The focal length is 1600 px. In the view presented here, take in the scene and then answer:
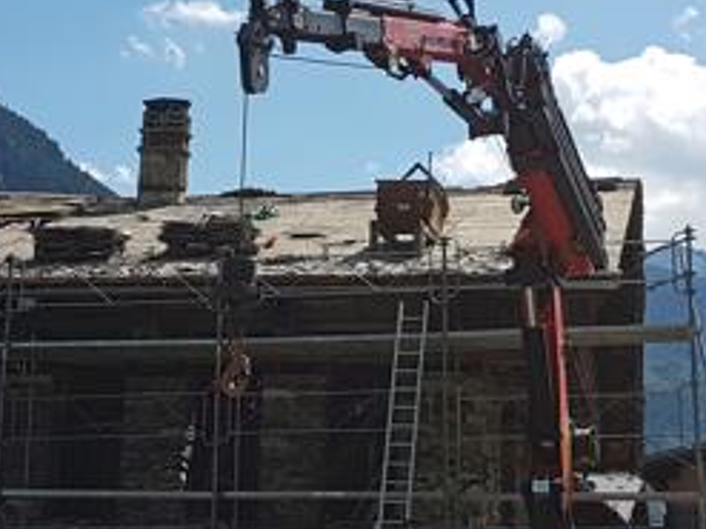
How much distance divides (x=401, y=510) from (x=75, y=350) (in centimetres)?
474

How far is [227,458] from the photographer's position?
21853 mm

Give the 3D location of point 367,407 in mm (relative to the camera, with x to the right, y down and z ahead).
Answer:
(190, 1914, 21306)

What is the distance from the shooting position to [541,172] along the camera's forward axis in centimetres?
1500

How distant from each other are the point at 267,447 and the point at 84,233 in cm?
414

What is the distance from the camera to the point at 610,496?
1225 cm

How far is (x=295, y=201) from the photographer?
2730 cm

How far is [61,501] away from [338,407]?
13.7 feet

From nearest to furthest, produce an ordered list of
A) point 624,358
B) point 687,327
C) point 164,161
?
point 687,327 → point 624,358 → point 164,161

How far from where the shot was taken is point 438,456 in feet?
67.2

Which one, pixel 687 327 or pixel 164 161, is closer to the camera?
pixel 687 327

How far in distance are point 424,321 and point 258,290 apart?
2123mm

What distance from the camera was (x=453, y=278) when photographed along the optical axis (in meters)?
20.5

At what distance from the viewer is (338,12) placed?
1508 centimetres

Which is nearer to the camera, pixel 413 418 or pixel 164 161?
pixel 413 418

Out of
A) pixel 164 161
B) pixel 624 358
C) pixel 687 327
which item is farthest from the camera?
pixel 164 161

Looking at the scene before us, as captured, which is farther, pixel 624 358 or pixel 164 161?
pixel 164 161

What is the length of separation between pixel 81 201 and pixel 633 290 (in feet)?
33.3

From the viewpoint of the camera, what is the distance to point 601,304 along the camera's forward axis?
76.8 ft

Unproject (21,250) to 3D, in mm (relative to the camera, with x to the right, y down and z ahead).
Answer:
(-4925, -209, 23668)

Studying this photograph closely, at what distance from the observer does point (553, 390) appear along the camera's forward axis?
42.5ft

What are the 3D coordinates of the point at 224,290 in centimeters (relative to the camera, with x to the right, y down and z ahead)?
(-156, 32, 1937)

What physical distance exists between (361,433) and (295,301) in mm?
2024
